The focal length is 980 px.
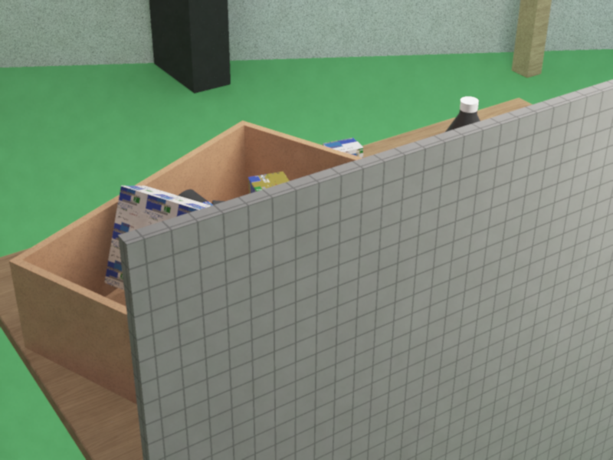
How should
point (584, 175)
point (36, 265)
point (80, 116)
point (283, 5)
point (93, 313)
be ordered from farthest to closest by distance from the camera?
point (283, 5)
point (80, 116)
point (36, 265)
point (93, 313)
point (584, 175)

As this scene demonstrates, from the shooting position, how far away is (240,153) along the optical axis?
1.94m

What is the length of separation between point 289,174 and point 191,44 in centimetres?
278.1

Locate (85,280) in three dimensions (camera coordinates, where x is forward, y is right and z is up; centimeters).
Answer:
(166.2, -37.4, -8.5)

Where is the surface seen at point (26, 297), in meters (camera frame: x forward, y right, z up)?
(1.535, -0.437, -0.105)

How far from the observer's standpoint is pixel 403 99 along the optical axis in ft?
15.24

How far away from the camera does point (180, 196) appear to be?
1677 millimetres

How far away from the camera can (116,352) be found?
146.2cm

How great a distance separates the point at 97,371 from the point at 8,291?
0.32m

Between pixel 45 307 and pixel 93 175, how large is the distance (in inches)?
100.29

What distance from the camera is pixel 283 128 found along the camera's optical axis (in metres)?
4.37

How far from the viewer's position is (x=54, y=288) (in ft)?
4.85

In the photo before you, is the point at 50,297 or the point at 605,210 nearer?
the point at 605,210

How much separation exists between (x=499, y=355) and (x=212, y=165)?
71.6 cm

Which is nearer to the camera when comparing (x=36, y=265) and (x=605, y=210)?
(x=605, y=210)

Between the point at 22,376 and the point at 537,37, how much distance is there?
3.02 metres

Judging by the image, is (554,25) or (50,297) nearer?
(50,297)

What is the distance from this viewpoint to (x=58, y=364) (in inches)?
61.84

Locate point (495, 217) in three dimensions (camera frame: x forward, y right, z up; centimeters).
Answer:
(126.5, 24.3, 1.6)

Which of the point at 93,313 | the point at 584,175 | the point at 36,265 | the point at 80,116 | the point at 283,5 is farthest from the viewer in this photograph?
the point at 283,5

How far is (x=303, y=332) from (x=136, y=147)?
3169 mm

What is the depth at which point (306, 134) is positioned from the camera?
4.32m

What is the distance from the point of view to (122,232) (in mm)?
1650
